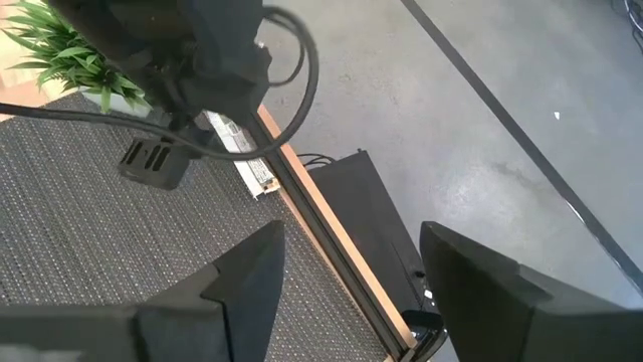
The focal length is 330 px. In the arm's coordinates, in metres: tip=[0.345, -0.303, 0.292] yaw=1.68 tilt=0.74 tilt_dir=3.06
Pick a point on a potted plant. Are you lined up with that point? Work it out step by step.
Potted plant: at (70, 60)
Going straight down, the gripper lands at: (288, 285)
Gap right in the image: about -0.223 m
Gap up in the image: about 0.194 m
Image right, in the arm's axes = (cos(yaw), sin(yaw)) = (cos(1.68), sin(1.68)) = (-0.109, 0.994)
Image up, in the arm's axes = (-sin(yaw), cos(yaw)) = (-0.994, -0.109)
Move = gap right * image right + gap up * image up = -0.223 * (-0.109, 0.994) + 0.194 * (-0.994, -0.109) = (-0.169, -0.243) m
New position = tip + move = (0.345, -0.303) + (-0.169, -0.243) = (0.176, -0.546) m
Length of the move = sqrt((-0.169)^2 + (-0.243)^2) = 0.296 m
Lined up (within 0.02 m)? 0.296 >= 0.02, so no
